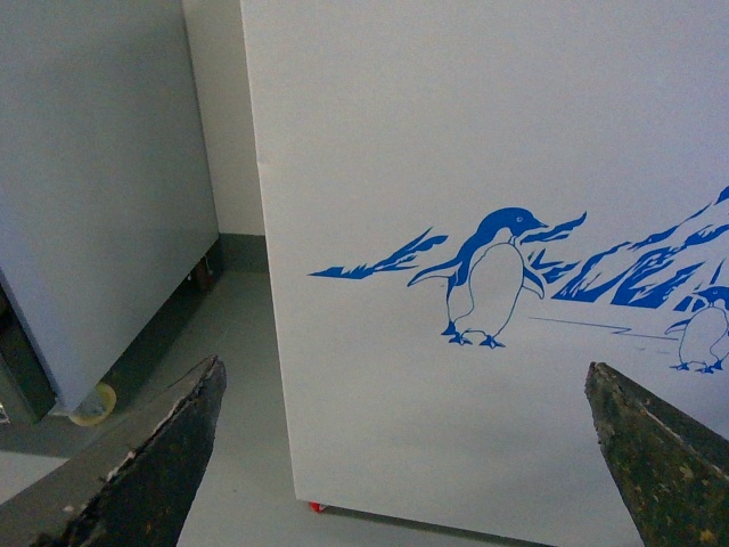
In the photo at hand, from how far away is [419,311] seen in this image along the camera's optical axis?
0.39 meters

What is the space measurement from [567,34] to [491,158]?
0.280ft

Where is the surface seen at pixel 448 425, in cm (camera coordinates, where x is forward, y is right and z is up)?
(45.6, 8.4, -14.6)

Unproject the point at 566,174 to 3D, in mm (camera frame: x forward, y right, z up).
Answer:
(314, 140, 73)

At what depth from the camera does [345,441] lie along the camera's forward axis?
1.646 feet

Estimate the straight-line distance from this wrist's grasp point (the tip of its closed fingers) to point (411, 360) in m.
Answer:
0.33

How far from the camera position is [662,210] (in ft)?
1.03

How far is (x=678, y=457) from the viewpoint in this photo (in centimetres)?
7.4

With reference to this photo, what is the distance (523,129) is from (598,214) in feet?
0.28

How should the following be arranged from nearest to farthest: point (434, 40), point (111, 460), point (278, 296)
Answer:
point (111, 460), point (434, 40), point (278, 296)

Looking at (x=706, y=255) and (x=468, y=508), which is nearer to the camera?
(x=706, y=255)

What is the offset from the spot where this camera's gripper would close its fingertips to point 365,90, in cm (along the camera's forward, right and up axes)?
(20.8, -0.8, 15.1)

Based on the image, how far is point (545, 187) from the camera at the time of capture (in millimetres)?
320

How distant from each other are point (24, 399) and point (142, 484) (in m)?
0.64

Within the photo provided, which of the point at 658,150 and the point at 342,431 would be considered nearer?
the point at 658,150

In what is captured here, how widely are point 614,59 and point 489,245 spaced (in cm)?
14.3

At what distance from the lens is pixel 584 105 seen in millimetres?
292

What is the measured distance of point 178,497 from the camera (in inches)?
3.21

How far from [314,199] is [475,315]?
0.538ft

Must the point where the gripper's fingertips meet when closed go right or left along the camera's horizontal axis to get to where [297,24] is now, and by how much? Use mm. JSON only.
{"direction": "left", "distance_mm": 53}

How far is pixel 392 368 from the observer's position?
43.3cm

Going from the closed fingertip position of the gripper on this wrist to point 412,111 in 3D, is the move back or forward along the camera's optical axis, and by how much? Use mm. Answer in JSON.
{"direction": "forward", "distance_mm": 209}

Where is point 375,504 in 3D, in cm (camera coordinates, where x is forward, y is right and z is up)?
(54.9, 1.3, -27.2)

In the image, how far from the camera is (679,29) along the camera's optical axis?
266 mm

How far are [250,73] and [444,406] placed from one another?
1.103 ft

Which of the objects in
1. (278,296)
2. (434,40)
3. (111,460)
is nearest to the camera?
(111,460)
